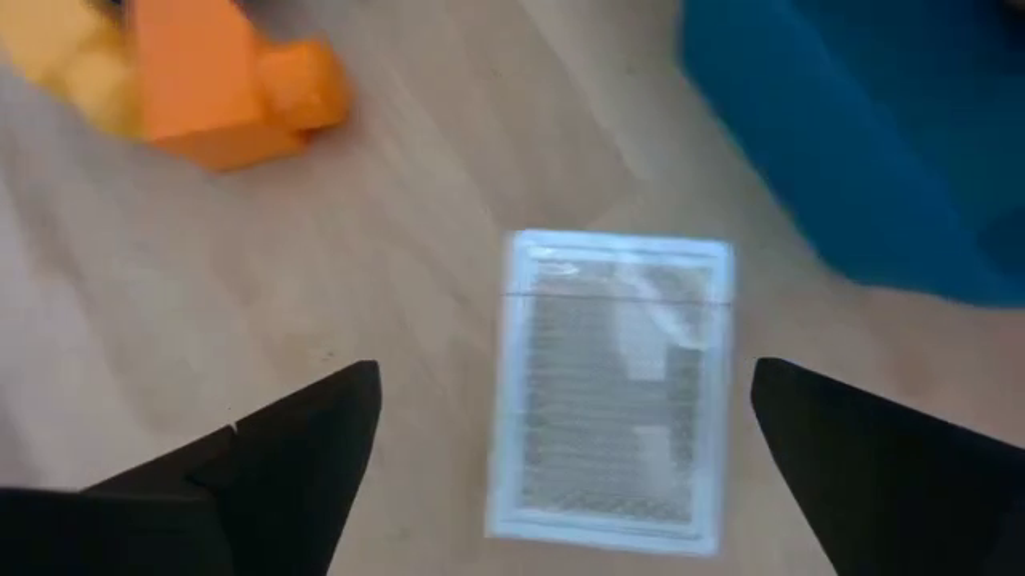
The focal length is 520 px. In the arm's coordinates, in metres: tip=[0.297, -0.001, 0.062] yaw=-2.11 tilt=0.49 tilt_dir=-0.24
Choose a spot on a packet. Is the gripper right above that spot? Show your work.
Packet: pixel (610, 384)
Where the gripper would land: (576, 367)
Gap right in the picture ≈ 0.012 m
Gap up in the picture ≈ -0.006 m
Picture right, in the arm's axes = (cos(yaw), sin(yaw)) = (cos(-2.11), sin(-2.11)) = (-0.513, -0.858)
Picture up, in the arm's axes = (-sin(yaw), cos(yaw)) = (0.858, -0.513)
Move = gap right × picture right + gap up × picture up = 0.012 × (-0.513, -0.858) + (-0.006) × (0.858, -0.513) = (-0.011, -0.007) m
New position = tip + move = (0.297, -0.001) + (-0.011, -0.007) = (0.286, -0.008) m
Length of the move = √((-0.011)² + (-0.007)²) = 0.013 m
Lined up (within 0.02 m)? 0.013 < 0.02, so yes
